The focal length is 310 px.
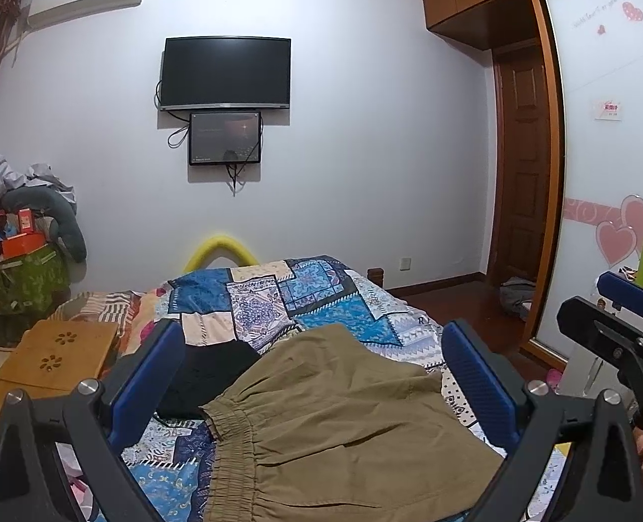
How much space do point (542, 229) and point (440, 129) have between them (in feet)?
3.600

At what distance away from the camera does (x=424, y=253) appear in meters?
2.287

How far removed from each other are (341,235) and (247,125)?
91.2 cm

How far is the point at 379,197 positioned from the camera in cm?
201.4

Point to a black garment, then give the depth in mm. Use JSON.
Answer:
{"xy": [206, 377], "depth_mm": 636}

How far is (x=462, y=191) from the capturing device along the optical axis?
225.9cm

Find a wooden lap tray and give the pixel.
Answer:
(51, 362)

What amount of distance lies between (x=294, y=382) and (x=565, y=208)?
4.767 ft

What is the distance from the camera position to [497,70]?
1923 mm

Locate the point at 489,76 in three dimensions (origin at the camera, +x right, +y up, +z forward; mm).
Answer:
(1487, 1556, 2031)

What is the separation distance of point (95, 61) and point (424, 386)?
7.087 ft

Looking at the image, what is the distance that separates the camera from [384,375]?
538 millimetres

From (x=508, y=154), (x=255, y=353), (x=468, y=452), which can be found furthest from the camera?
(x=508, y=154)

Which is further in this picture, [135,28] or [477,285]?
[477,285]

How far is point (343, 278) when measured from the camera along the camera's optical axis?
3.370ft

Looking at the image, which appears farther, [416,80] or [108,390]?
[416,80]

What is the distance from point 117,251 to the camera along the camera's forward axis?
1.547 metres

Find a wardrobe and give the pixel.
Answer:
(623, 162)

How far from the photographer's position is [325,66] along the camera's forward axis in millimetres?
1633

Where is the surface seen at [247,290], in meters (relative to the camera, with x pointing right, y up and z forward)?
(-0.243, -0.098, 0.993)
